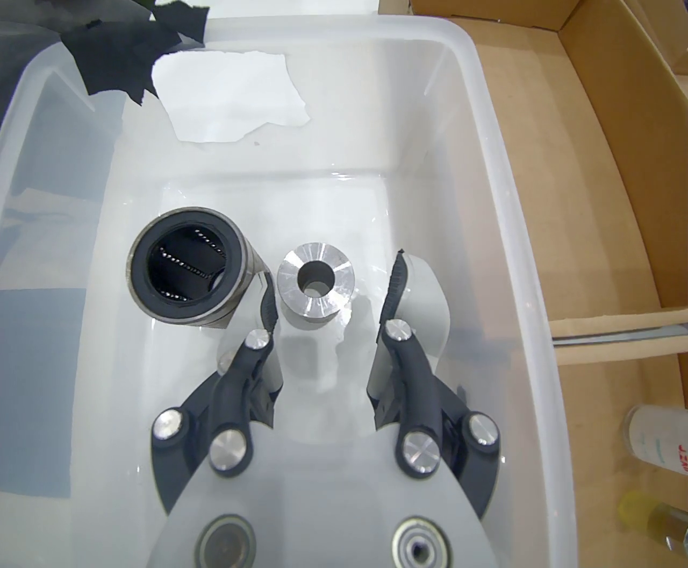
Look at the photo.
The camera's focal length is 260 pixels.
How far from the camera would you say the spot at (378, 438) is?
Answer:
Roughly 60 millimetres
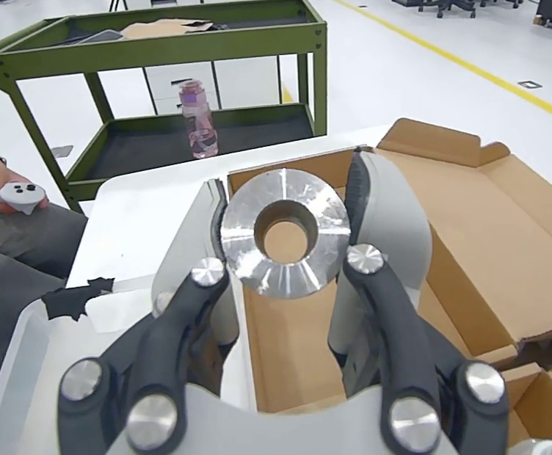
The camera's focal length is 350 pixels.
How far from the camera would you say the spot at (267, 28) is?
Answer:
Roughly 639 millimetres
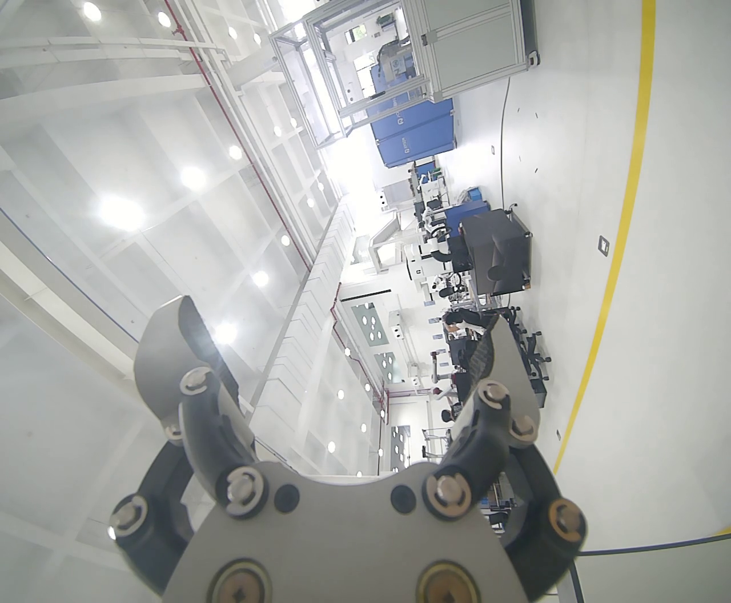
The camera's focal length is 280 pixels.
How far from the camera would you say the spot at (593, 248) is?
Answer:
Roughly 1637 millimetres
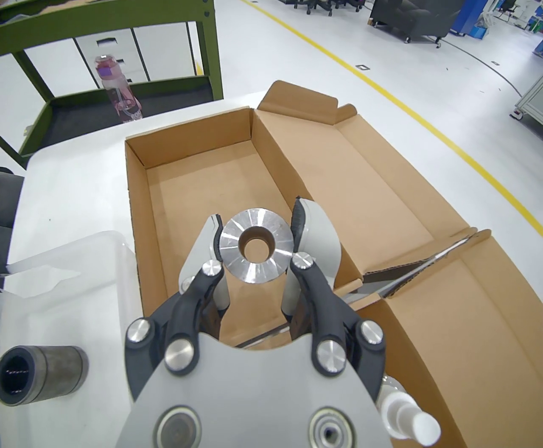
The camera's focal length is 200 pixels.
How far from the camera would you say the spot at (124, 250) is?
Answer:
Roughly 191 millimetres
